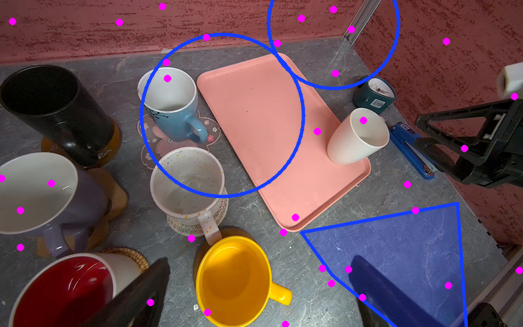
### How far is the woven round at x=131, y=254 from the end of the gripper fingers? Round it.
0.27 m

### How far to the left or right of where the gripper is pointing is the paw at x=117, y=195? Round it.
Left: 0.23 m

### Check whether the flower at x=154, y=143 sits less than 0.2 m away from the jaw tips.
No

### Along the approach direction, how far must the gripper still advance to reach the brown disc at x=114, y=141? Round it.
0.25 m

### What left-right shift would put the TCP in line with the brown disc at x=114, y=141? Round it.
Left: 0.25 m

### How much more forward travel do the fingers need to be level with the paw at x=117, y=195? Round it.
0.18 m

